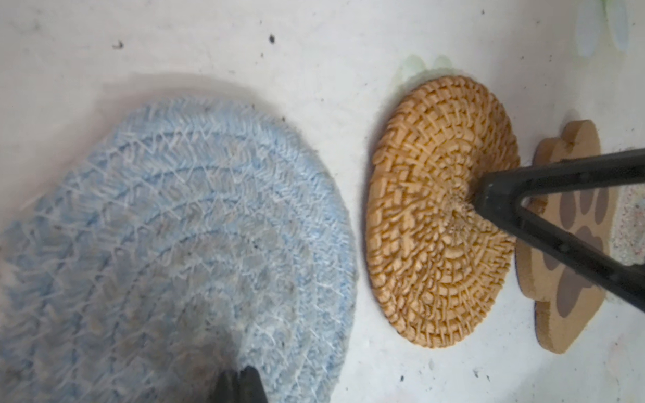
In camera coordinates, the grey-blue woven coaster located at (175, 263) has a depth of 82 mm.
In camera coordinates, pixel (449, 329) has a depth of 167 mm.
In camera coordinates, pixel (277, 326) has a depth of 105 mm.
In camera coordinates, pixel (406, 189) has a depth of 142 mm.
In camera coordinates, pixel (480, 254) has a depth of 180 mm.
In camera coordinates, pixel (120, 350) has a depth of 74 mm.
